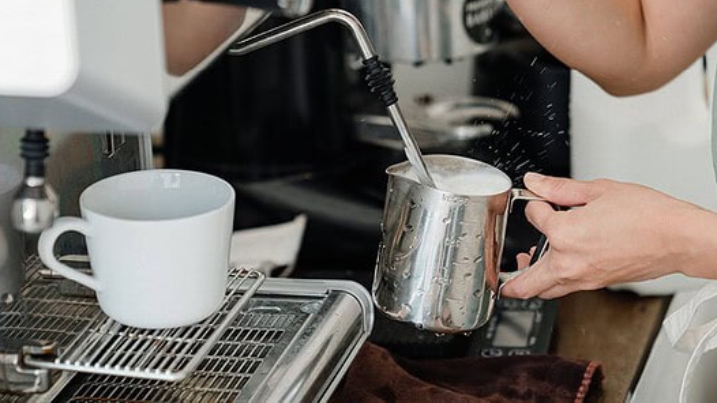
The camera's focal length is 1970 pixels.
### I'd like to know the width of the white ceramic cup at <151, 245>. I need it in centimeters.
9.0 cm wide.

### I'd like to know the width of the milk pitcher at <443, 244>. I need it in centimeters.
7.6 cm wide.

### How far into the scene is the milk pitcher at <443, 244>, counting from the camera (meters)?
It's 1.209 m away.

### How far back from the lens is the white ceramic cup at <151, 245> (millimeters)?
1119 mm from the camera.

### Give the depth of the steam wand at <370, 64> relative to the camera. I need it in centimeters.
120.7 cm, roughly.

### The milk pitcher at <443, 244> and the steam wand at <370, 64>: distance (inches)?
About 4.7 in.

